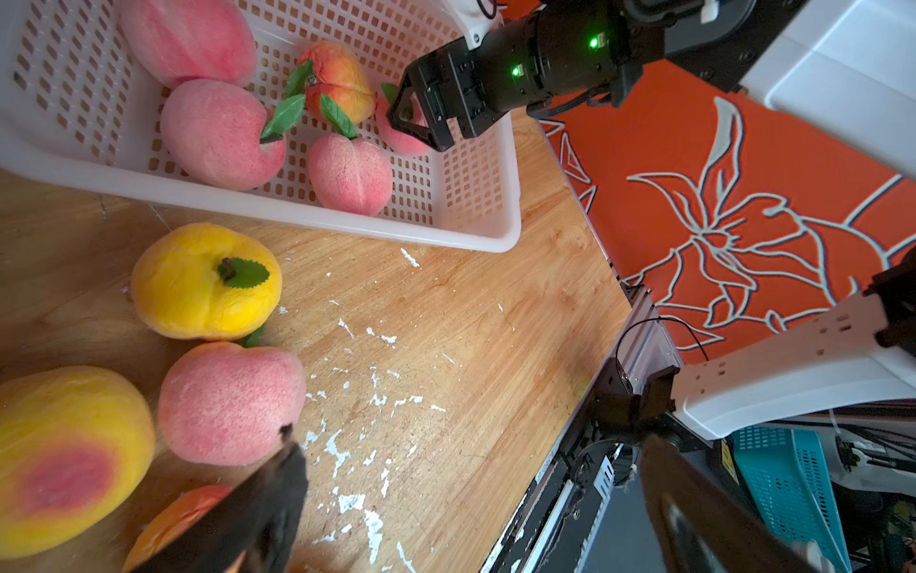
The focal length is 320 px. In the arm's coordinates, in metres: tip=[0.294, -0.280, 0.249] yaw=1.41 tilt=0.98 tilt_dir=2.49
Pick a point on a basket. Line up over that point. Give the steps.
Basket: at (103, 122)
Spot straight below the gripper: (307, 424)
Offset right in the image ≈ -0.165 m
Offset up in the image ≈ 0.185 m
Image right, in the arm's axes = (cos(yaw), sin(yaw)) = (cos(1.41), sin(1.41)) = (0.160, 0.987)
Image up, in the arm's axes = (-sin(yaw), cos(yaw)) = (-0.987, 0.160)
Move = offset right * image right + offset up * image up = -0.165 * (0.160, 0.987) + 0.185 * (-0.987, 0.160) = (-0.209, -0.133) m
Target = tip + move = (0.294, -0.280) + (-0.209, -0.133) = (0.085, -0.413) m
Distance to move = sqrt((-0.209)^2 + (-0.133)^2) = 0.248 m
Lined up before moving (within 0.02 m)? 0.248 >= 0.02, so no
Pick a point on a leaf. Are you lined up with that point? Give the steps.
Leaf: at (332, 112)
Spot straight below the gripper: (307, 424)
Offset right in the image ≈ -0.031 m, ignoring height (the point only appears right of the landing spot because of the viewpoint)
Offset up in the image ≈ 0.229 m
Image right, in the arm's axes = (cos(yaw), sin(yaw)) = (cos(1.41), sin(1.41)) = (0.160, 0.987)
Image up, in the arm's axes = (-sin(yaw), cos(yaw)) = (-0.987, 0.160)
Move = offset right * image right + offset up * image up = -0.031 * (0.160, 0.987) + 0.229 * (-0.987, 0.160) = (-0.231, 0.006) m
Target = tip + move = (0.294, -0.280) + (-0.231, 0.006) = (0.063, -0.274) m
Distance to move = sqrt((-0.231)^2 + 0.006^2) = 0.231 m
Lined up (within 0.02 m)? 0.231 >= 0.02, so no
